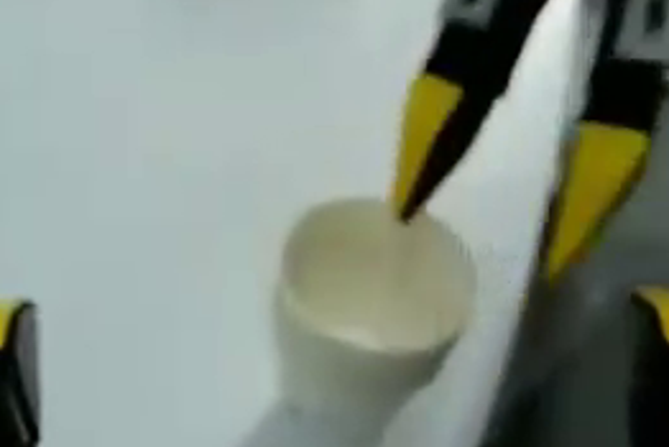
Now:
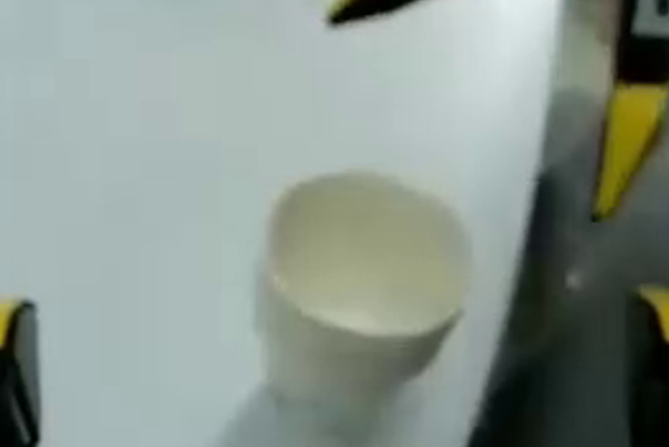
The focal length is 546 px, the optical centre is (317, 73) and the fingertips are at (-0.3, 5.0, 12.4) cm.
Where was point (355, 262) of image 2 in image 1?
[365, 281]
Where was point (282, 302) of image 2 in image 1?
[294, 320]
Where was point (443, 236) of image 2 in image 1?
[449, 256]
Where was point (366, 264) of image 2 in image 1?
[375, 283]
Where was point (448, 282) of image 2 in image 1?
[453, 299]
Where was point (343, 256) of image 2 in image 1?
[353, 276]
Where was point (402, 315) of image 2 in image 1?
[408, 331]
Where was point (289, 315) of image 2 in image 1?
[301, 332]
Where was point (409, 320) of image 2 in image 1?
[415, 336]
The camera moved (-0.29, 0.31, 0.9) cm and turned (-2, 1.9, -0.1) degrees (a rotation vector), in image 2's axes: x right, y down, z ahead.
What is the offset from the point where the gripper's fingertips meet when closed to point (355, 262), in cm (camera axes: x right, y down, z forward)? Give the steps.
In image 1: (365, 281)
Lens distortion: small
Corrected for the turn = (365, 281) rotated by (2, -1.9, 0.1) degrees = (346, 259)
Shift in x = 346 - 355 = -9 px, too small to triangulate
Estimated depth ≈ 17.8 cm
Right of the camera ≈ 1.3 cm
Down from the camera ≈ 6.4 cm
From the fingertips = (right, down, depth) - fingertips = (1.3, 6.4, 17.8) - (-0.3, 5.0, 12.4) = (1.6, 1.4, 5.4) cm
Between the fingers? no
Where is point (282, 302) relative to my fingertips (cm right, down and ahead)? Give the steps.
In image 1: (294, 320)
Lens distortion: too large to triangulate
Estimated depth ≈ 15.7 cm
Right of the camera ≈ -1.1 cm
Down from the camera ≈ 7.0 cm
From the fingertips = (right, down, depth) - fingertips = (-1.1, 7.0, 15.7) - (-0.3, 5.0, 12.4) = (-0.8, 2.0, 3.3) cm
Between the fingers? no
